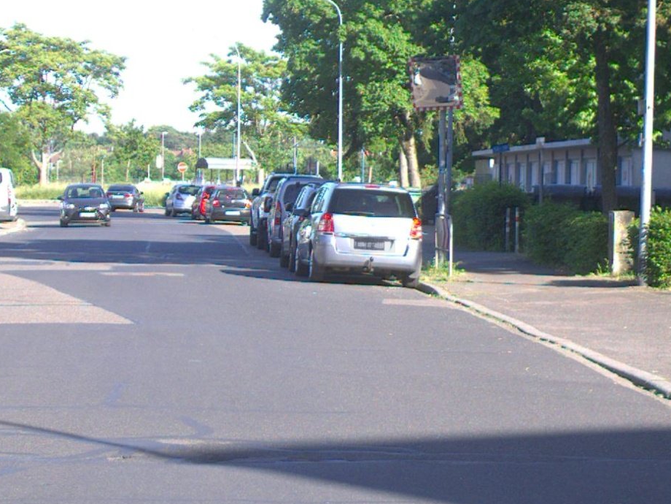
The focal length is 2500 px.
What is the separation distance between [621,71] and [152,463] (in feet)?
111

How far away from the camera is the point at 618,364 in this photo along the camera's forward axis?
23.1m

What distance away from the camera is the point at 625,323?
1147 inches

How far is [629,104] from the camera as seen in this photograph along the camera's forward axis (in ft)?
159

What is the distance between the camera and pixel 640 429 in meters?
16.8

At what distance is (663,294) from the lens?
35.2m

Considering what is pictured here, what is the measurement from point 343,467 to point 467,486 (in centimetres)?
99

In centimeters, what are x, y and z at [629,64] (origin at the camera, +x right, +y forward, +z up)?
(566, 4828, 358)

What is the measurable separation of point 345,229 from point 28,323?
43.5 ft

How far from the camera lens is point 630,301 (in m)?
33.7

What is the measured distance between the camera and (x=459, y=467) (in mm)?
14170

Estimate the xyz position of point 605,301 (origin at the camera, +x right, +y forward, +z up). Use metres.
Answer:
(3.65, 33.95, -0.66)

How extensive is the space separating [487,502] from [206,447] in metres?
3.07

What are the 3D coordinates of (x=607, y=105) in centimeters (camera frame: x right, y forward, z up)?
(619, 5696, 330)

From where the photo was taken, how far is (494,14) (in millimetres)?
47066

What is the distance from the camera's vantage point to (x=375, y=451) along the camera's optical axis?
14.9 metres
